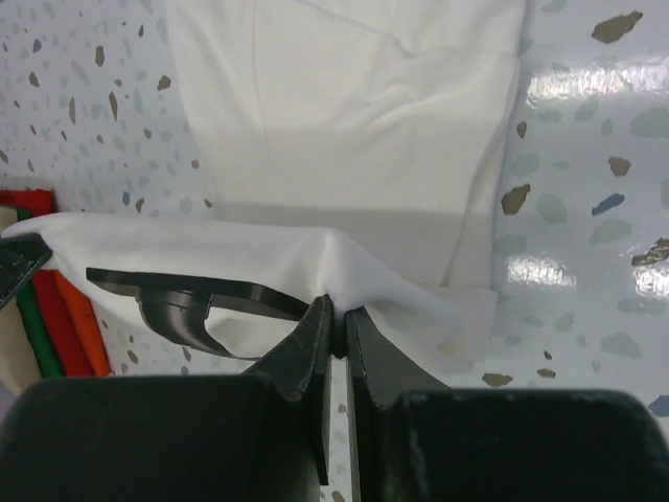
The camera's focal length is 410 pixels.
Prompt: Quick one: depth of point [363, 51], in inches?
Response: 10.1 in

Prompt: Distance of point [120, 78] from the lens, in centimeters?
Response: 37.8 cm

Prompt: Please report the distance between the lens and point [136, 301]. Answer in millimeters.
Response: 181 mm

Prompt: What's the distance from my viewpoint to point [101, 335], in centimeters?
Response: 52.7 cm

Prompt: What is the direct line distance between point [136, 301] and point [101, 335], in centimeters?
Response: 41.9 cm

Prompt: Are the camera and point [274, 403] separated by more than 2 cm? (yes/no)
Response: yes

